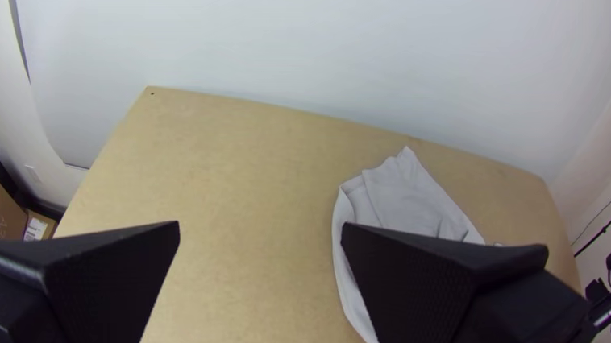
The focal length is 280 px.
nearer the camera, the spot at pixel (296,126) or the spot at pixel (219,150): The spot at pixel (219,150)
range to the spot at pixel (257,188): 40.7 centimetres
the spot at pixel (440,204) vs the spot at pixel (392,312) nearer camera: The spot at pixel (392,312)
